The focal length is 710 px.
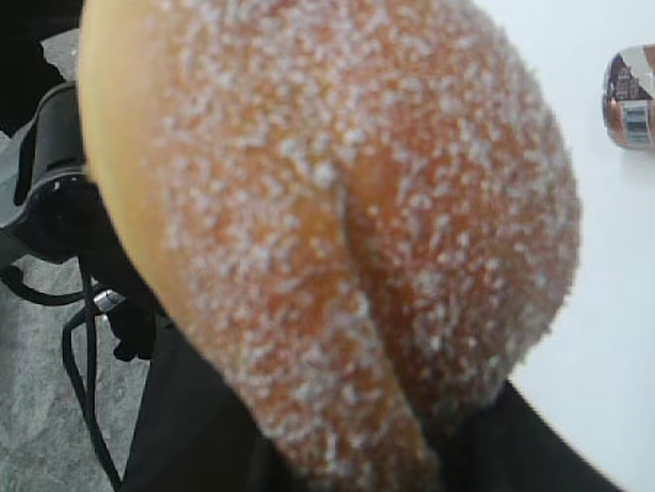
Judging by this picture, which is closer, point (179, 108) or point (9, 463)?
point (179, 108)

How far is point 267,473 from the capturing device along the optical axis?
0.08 metres

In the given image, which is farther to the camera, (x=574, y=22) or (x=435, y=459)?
(x=574, y=22)

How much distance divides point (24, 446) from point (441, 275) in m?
1.80

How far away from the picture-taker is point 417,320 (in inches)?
3.07

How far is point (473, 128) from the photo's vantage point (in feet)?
0.24

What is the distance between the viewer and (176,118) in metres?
0.08

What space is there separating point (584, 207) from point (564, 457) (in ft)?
1.20

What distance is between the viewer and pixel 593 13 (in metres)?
0.48

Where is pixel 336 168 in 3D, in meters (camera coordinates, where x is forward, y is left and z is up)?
(0.074, -0.001, 0.008)

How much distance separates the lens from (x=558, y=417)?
37.6cm

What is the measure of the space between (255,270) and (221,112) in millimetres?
17

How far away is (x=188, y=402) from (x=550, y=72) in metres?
0.34

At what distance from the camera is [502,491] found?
2.95 inches

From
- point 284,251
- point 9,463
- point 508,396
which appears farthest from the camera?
point 9,463

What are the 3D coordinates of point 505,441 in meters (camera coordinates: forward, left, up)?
(0.084, -0.021, -0.023)

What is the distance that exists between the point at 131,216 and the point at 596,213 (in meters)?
0.38

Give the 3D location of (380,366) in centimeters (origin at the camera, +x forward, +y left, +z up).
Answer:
(7.7, -0.6, -1.3)

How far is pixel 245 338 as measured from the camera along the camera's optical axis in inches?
3.02

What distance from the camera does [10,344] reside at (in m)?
1.92

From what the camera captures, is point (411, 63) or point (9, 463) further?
point (9, 463)

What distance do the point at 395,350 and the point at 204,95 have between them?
3.4cm

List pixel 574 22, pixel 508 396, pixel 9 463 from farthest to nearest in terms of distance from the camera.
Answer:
pixel 9 463
pixel 574 22
pixel 508 396
